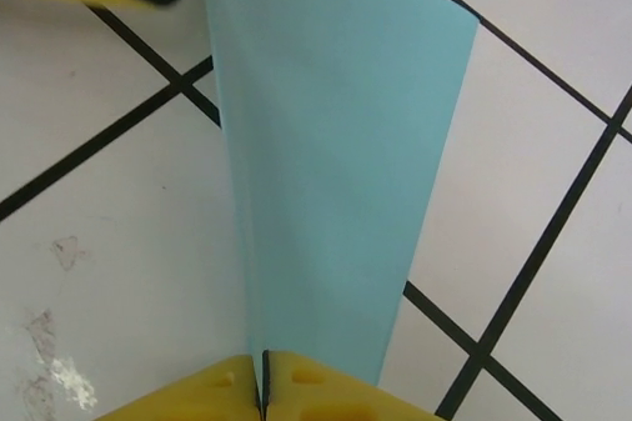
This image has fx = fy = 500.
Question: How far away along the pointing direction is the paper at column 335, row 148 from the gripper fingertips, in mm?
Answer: 55

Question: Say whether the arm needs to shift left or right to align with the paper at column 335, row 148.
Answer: right

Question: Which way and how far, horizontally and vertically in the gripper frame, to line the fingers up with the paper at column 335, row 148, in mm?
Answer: 19 right, 27 up

